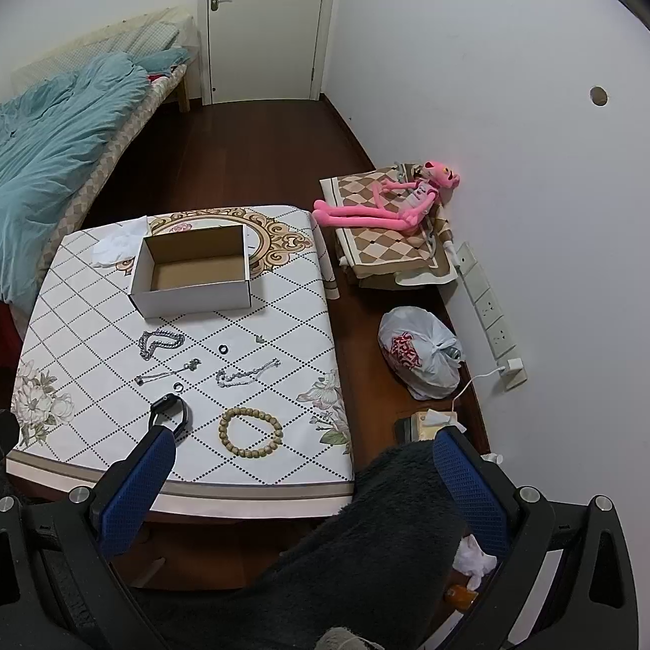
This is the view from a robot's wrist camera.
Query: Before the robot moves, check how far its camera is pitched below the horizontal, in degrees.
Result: 59 degrees.
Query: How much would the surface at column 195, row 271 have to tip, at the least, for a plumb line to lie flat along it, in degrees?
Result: 89 degrees.
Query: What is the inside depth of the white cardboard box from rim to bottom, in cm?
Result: 7 cm.
